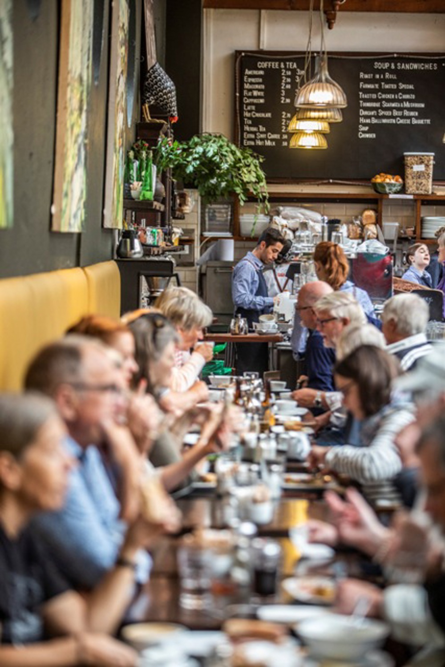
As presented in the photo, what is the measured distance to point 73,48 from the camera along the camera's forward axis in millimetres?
5297

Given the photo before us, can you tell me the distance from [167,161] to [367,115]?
408cm

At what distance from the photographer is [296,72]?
42.4 feet

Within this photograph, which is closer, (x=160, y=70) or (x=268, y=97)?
(x=160, y=70)

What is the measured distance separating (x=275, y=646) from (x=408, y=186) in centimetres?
1095

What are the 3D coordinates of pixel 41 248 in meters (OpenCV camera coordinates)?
(-0.80, -0.38, 4.93)

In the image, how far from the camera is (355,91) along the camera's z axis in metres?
13.0

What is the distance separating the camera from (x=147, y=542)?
7.80 ft

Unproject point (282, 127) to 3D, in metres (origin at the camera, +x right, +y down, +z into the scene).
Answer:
(0.70, -2.40, 12.98)

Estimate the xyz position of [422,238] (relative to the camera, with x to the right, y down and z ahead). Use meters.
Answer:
(2.29, -1.09, 12.82)

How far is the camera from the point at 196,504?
140 inches

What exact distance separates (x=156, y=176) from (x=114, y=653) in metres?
7.30

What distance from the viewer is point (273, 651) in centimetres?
214

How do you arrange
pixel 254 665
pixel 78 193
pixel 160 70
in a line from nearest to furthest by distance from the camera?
1. pixel 254 665
2. pixel 78 193
3. pixel 160 70

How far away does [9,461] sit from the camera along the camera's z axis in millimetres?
2168

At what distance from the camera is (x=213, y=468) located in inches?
167

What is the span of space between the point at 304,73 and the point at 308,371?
21.3ft

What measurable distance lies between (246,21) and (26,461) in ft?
37.8

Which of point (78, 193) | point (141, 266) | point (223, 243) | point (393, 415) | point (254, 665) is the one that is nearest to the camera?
point (254, 665)

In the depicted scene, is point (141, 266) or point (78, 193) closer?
point (78, 193)

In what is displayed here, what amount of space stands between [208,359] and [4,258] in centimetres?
238

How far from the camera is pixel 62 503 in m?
2.34
